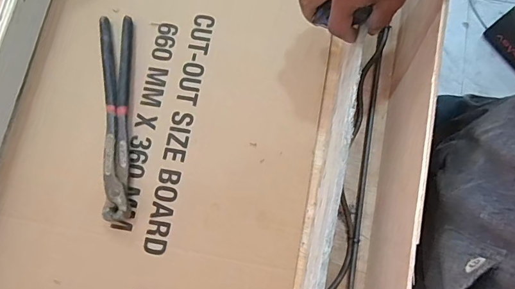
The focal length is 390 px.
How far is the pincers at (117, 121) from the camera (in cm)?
46.0
